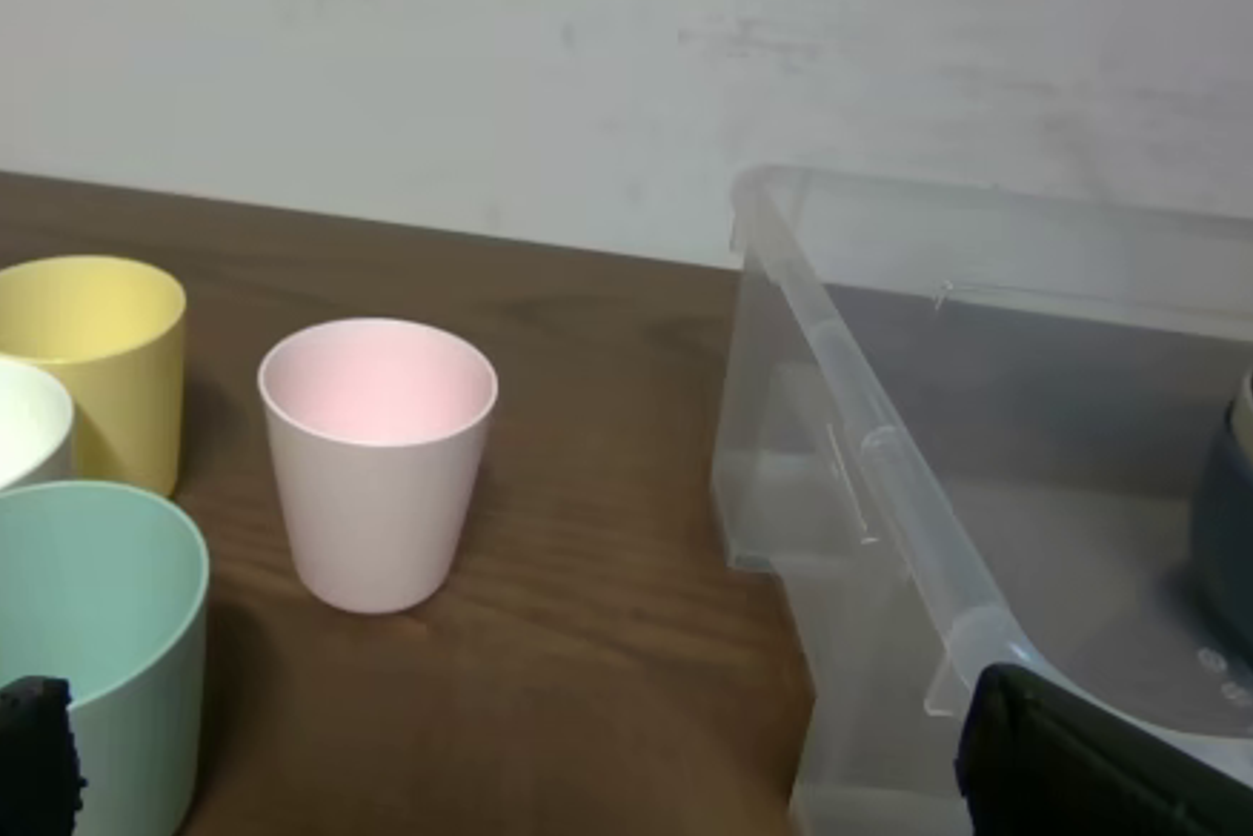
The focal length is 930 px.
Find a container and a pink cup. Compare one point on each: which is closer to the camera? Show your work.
Container: pixel (982, 387), depth ≈ 40.0 cm
Pink cup: pixel (376, 387), depth ≈ 34.2 cm
Comparison: 34.2 < 40.0
Answer: pink cup
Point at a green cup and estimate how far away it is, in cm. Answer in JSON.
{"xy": [47, 585], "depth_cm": 25.4}
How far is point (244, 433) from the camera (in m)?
0.41
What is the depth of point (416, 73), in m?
0.57
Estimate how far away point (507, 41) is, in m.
0.56
